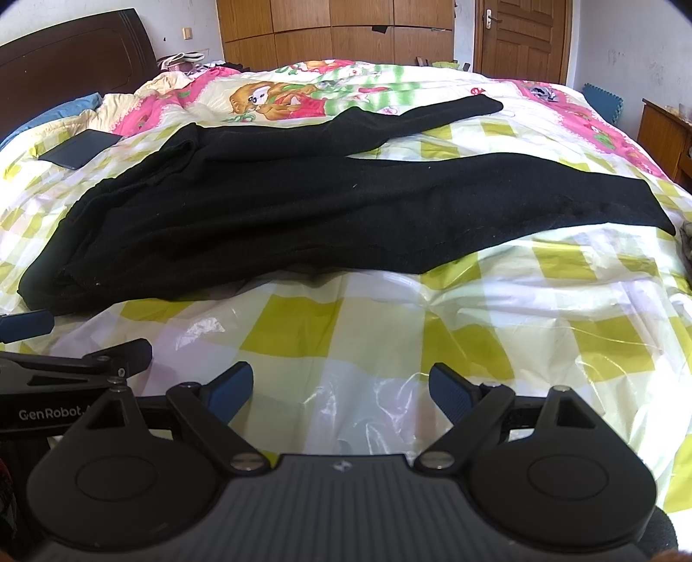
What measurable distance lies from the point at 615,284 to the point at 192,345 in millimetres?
327

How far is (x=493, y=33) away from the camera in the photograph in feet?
5.88

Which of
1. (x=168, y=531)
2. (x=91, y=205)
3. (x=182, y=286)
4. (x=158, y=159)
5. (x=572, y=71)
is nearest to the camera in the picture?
(x=168, y=531)

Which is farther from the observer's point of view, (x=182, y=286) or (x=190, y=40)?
(x=190, y=40)

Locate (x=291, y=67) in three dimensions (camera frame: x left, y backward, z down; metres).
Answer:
(0.175, -0.935, -0.788)

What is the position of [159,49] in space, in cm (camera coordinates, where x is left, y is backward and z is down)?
(101.7, -120.4, -134.9)

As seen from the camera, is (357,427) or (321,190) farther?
(321,190)

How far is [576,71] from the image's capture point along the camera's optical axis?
1.76 metres

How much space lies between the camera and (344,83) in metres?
0.81

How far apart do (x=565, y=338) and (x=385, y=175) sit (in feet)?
0.80

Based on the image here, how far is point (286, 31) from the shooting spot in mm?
1681

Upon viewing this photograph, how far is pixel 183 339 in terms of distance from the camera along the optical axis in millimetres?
187

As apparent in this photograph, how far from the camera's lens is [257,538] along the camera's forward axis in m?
0.04

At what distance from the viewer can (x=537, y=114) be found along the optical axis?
56.7 centimetres

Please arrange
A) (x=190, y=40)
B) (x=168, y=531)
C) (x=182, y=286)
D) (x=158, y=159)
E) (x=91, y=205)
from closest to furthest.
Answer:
(x=168, y=531)
(x=182, y=286)
(x=91, y=205)
(x=158, y=159)
(x=190, y=40)

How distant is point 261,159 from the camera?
361 mm

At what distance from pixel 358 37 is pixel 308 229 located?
2162 millimetres

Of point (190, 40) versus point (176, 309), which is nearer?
point (176, 309)

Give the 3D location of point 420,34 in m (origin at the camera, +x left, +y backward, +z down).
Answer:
(-0.530, -1.603, -1.707)

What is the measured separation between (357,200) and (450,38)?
86.17 inches

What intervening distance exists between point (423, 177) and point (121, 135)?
869mm

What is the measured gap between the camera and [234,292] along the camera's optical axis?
0.761ft

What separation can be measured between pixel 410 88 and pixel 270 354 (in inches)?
32.35
